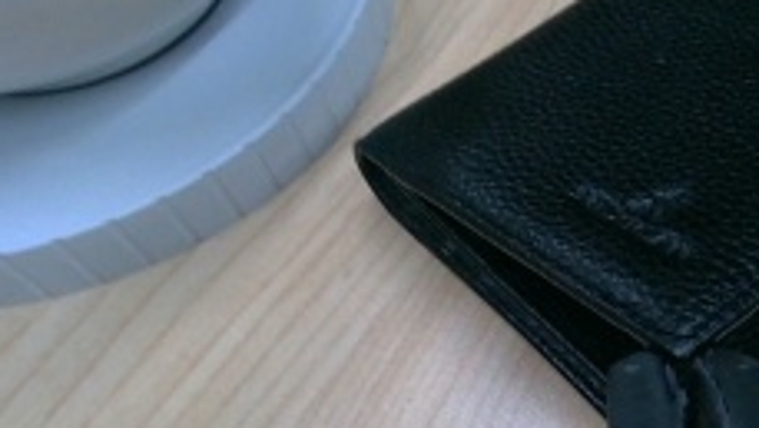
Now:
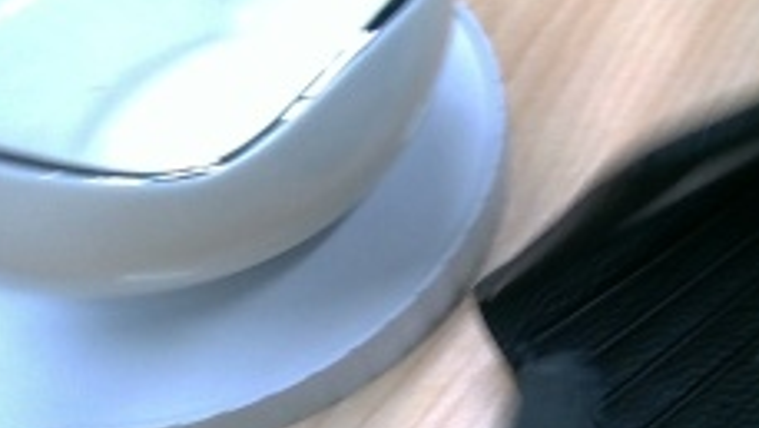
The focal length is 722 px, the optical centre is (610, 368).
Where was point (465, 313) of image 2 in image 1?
[341, 151]
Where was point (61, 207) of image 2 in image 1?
out of view
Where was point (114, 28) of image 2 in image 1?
out of view
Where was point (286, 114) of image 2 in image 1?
out of view
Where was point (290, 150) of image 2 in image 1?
out of view
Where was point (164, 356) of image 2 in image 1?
out of view
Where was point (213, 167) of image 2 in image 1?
out of view
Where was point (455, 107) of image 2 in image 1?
out of view
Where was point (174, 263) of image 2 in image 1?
out of view
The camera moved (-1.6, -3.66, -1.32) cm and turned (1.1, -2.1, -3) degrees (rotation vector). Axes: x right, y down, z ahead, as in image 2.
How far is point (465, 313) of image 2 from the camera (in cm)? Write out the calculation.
Same point in image 1: (341, 151)
Lens distortion: small
Without the rotation = (341, 151) rotated by (-1.1, 2.1, 3) degrees = (383, 156)
Disparity in y = 156 − 313 = -157 px
Pixels from centre = 156 − 368 = -212 px
Depth = (focal length × move down − pixels from centre × move ahead) / disparity = (722 × (-3.66) − (-212) × (-1.32)) / (-157) = (-2642.52 − 279.84) / (-157) = -2922.36 / (-157) = 18.6 cm
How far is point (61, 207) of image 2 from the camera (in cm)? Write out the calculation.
Same point in image 1: out of view, so can't triangulate
Estimated depth ≈ 10.5 cm
